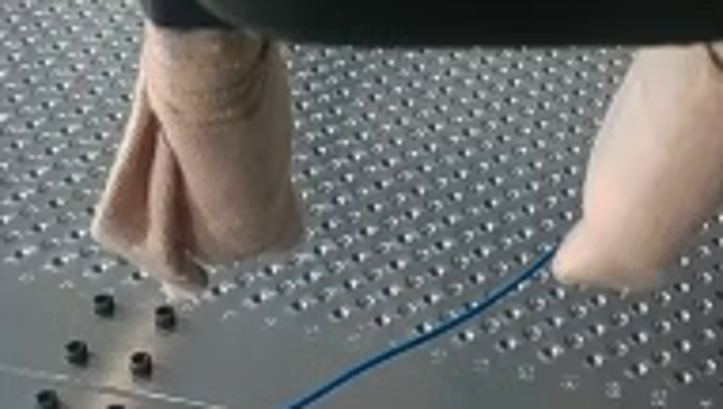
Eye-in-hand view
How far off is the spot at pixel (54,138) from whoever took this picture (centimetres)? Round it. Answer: 64
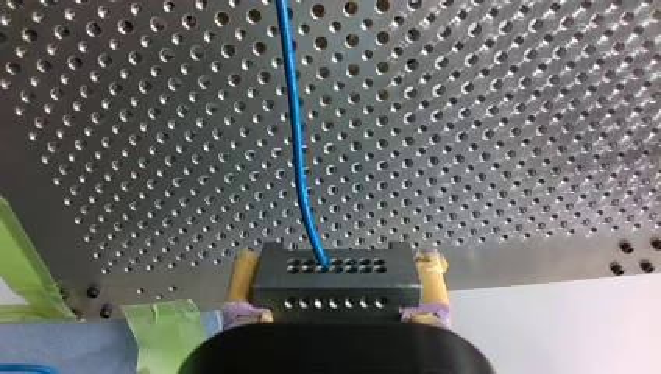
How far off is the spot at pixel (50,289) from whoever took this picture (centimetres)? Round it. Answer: 43
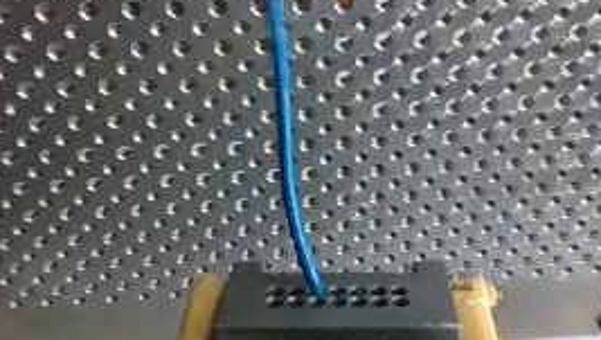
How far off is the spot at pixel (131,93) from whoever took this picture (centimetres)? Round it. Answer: 36
